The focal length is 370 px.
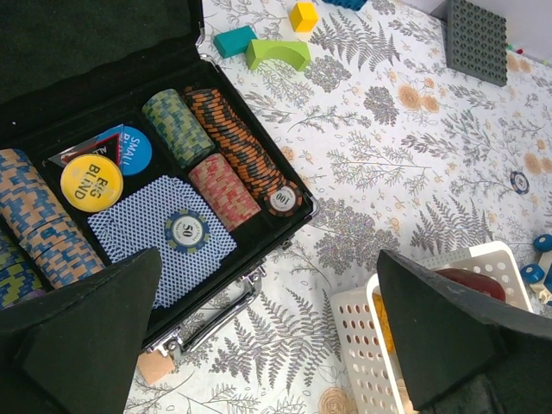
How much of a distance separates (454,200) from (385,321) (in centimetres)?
24.3

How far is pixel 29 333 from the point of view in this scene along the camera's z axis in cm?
6.9

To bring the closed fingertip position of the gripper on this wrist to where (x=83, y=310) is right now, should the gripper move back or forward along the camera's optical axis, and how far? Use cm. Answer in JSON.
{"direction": "back", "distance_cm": 6.1}

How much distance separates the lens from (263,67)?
18.04 inches

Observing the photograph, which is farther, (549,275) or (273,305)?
(549,275)

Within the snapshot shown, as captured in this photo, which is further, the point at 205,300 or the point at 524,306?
the point at 524,306

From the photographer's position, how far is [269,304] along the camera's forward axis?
37.8 centimetres

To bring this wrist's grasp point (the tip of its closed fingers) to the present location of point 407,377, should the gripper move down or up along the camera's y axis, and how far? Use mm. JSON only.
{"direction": "down", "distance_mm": 34}

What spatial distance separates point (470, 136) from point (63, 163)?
55.8 cm

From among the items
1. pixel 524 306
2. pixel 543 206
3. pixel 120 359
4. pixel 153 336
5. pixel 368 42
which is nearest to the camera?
pixel 120 359

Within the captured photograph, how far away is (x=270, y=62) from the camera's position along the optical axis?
464 mm

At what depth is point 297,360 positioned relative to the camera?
0.373 meters

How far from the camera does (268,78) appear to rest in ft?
1.495

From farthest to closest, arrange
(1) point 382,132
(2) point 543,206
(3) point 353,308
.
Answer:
(2) point 543,206, (1) point 382,132, (3) point 353,308

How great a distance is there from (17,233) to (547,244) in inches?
25.99

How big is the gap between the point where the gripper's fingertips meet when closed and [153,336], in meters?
0.192

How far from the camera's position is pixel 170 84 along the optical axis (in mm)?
362

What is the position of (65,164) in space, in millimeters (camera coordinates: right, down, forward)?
(-183, -37, 319)

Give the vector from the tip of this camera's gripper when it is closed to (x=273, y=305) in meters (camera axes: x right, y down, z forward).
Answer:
(0.001, 0.081, 0.230)

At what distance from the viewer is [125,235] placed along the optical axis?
12.44 inches

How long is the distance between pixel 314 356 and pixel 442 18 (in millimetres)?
598

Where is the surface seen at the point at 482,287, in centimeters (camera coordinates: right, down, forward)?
(22.4, 8.7, 40.0)

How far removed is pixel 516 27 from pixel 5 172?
32.50 inches

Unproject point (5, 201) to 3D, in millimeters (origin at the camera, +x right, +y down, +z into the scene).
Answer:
(-203, -4, 273)

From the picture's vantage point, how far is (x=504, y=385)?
0.068 meters

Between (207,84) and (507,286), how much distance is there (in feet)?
1.317

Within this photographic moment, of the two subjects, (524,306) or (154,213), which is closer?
(154,213)
